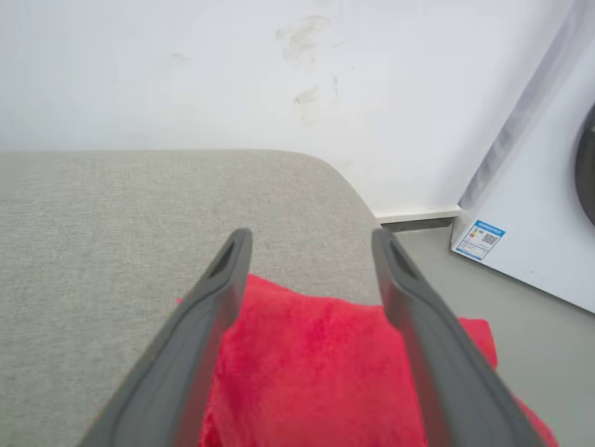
> How far is the spot at column 434, row 251 from me, looking through this camera in millimetres? Roughly is fine.
851 millimeters.
> For this image, determine the depth of the spot at column 55, row 326. Measure in millimetres. Roughly is fine.
182 millimeters.
> Determine whether the spot at column 555, row 67 or the spot at column 570, row 285 is closer to the camera.
The spot at column 555, row 67.
> What is the distance between the camera and the spot at column 582, row 92 in millimetres? Roughly is fine.
492 millimeters.
> Find the depth of the spot at column 455, row 79. Measure in millimetres. Roughly is fine.
581 millimeters.
